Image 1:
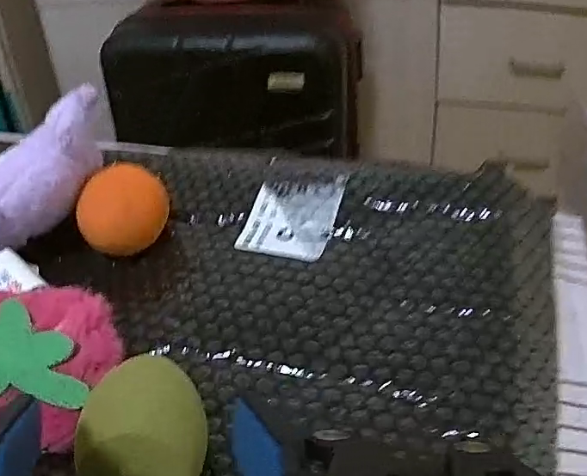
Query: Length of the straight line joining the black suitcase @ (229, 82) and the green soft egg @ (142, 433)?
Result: 739 millimeters
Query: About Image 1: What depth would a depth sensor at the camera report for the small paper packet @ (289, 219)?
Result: 294 millimeters
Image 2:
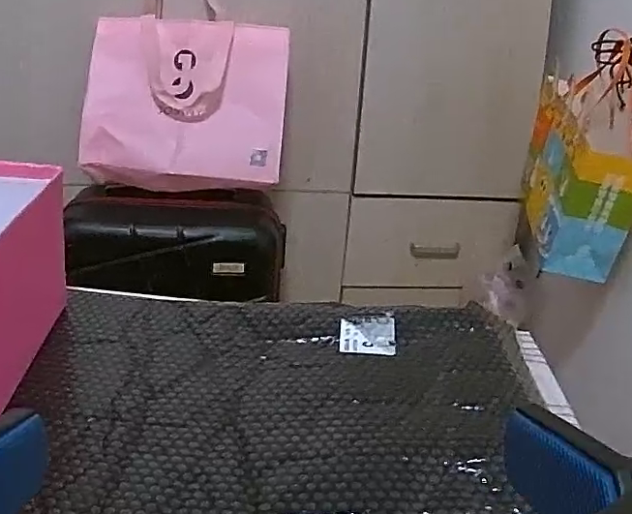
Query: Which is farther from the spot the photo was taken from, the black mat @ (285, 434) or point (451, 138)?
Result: Point (451, 138)
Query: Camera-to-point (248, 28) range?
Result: 1101 millimeters
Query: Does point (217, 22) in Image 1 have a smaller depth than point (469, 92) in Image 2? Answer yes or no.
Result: Yes
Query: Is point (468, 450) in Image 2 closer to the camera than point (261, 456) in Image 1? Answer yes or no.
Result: No
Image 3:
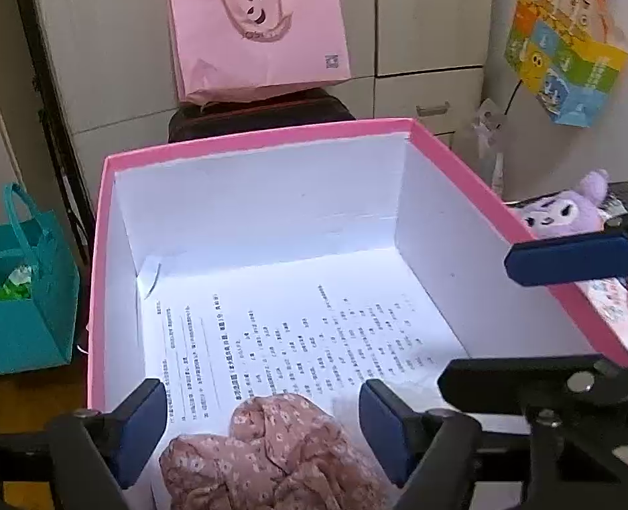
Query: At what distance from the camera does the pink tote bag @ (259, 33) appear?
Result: 845 millimeters
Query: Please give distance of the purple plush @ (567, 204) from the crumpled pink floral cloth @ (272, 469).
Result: 292 millimeters
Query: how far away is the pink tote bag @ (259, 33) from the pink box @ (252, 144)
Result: 627 millimeters
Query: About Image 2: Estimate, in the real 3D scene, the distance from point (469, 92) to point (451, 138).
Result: 93 millimeters
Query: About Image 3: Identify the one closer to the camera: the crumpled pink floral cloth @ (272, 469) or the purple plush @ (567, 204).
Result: The crumpled pink floral cloth
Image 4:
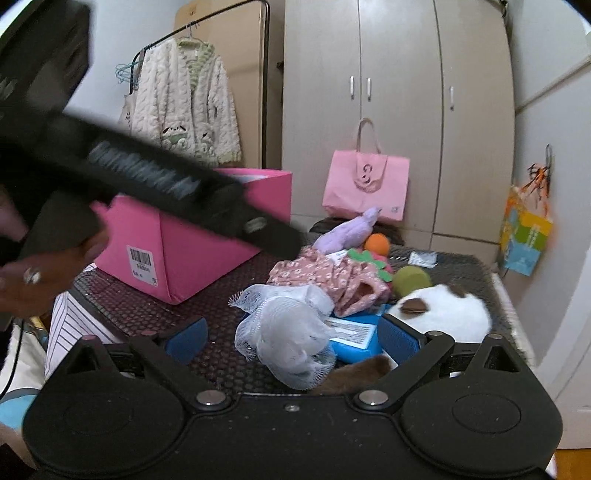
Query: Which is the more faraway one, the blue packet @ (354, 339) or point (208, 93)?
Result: Point (208, 93)
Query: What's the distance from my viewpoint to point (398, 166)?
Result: 959 millimeters
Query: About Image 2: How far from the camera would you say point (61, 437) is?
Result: 395 millimeters
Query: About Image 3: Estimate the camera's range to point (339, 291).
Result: 353 millimeters
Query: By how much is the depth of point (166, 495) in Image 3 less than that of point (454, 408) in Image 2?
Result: 253 millimeters
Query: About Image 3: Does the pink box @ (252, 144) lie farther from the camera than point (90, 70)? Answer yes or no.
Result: No
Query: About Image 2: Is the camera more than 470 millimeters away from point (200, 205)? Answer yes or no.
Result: Yes
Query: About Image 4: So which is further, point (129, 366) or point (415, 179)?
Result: Point (415, 179)
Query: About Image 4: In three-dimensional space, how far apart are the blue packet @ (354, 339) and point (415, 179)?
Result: 1024 millimeters
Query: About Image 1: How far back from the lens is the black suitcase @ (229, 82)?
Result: 856 millimeters
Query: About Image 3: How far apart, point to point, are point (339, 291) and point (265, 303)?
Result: 53 millimeters
